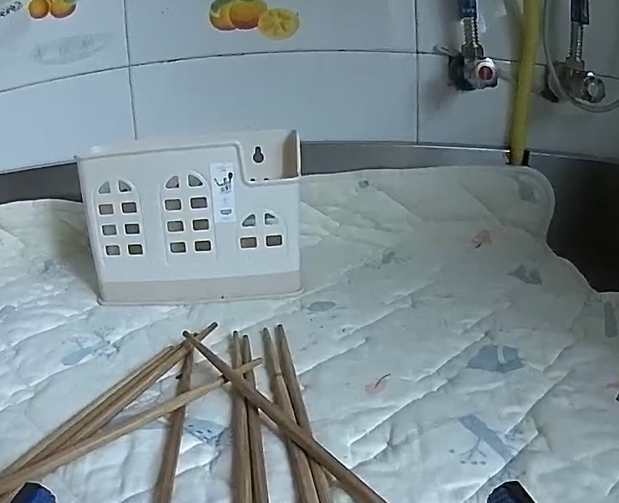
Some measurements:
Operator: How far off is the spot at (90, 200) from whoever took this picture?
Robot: I'd estimate 0.435 m.
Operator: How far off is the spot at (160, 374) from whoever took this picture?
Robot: I'd estimate 0.348 m.
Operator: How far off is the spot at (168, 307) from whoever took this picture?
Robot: I'd estimate 0.461 m.
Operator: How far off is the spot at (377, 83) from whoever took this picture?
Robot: I'd estimate 0.587 m.
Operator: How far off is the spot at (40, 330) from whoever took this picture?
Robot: I'd estimate 0.417 m.
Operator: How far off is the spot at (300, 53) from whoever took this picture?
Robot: I'd estimate 0.575 m.
